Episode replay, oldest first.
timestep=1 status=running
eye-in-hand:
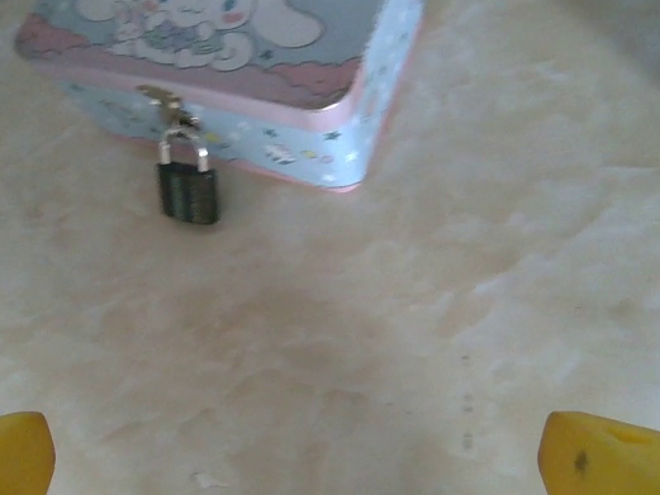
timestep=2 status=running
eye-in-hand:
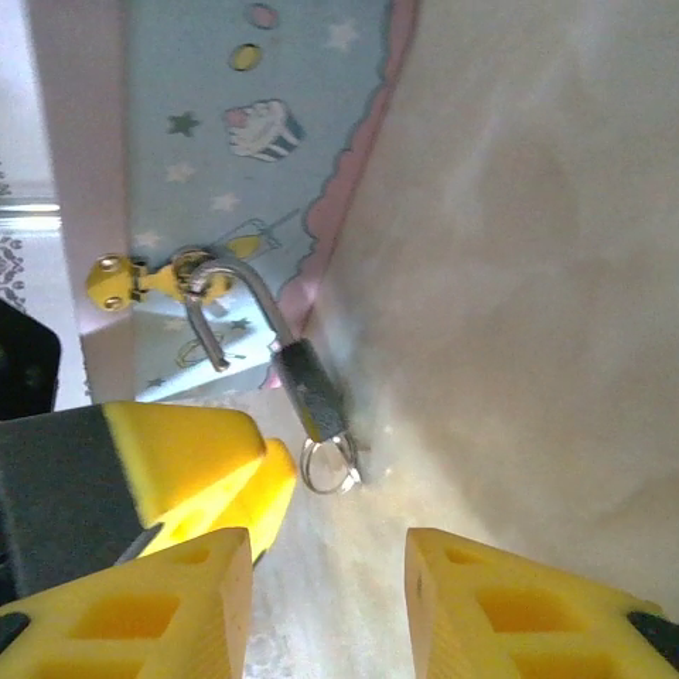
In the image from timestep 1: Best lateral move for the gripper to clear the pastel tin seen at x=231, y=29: right.
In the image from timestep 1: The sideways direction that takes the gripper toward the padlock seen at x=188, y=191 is left.
